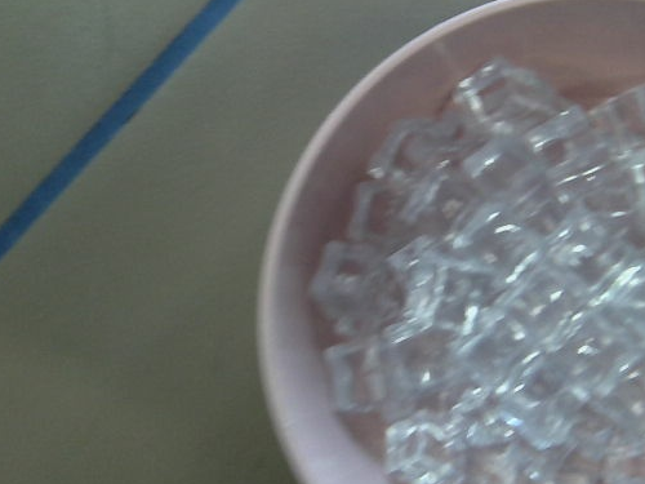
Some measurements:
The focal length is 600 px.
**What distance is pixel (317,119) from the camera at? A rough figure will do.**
271 mm.

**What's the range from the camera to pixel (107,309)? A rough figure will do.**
277 mm.

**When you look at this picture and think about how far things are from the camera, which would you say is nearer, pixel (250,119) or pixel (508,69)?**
Pixel (508,69).

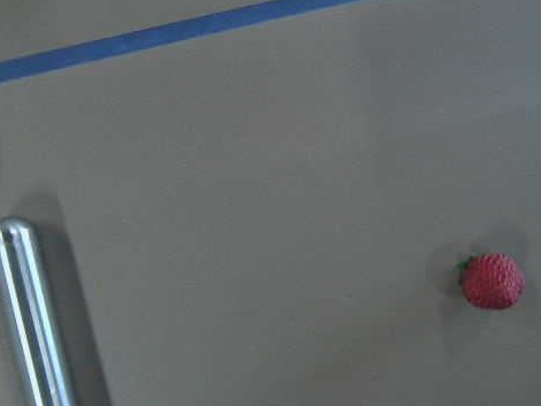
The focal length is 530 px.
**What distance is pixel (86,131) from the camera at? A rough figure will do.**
284 mm.

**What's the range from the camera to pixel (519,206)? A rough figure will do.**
296 mm.

